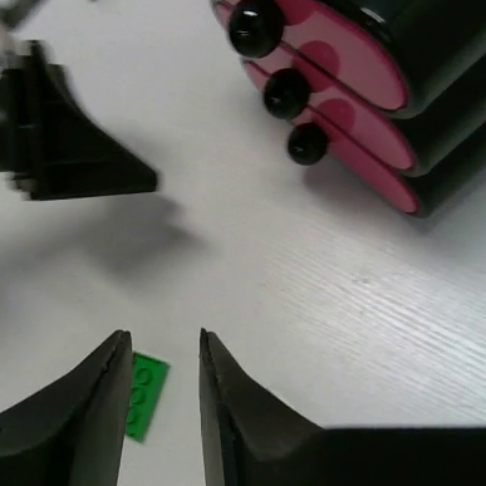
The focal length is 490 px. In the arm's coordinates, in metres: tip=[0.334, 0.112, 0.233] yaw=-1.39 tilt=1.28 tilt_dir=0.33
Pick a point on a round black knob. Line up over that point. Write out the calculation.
Round black knob: at (256, 21)
Where the gripper would land: (317, 415)
Gap right in the picture ≈ 0.020 m (measured in the arm's xy plane; from this camera angle, the point appears left of the landing spot)
Gap up in the picture ≈ 0.175 m
Picture right, in the arm's axes = (cos(yaw), sin(yaw)) = (cos(-1.39), sin(-1.39)) = (0.180, -0.984)
Picture up, in the arm's axes = (-sin(yaw), cos(yaw)) = (0.984, 0.180)
Move = gap right · picture right + gap up · picture up = 0.020 · (0.180, -0.984) + 0.175 · (0.984, 0.180) = (0.176, 0.012) m
Goal = tip + move = (0.334, 0.112) + (0.176, 0.012) = (0.510, 0.124) m
Length of the move = √(0.176² + 0.012²) = 0.176 m
Lined up already (within 0.02 m)? 0.176 ≥ 0.02, so no
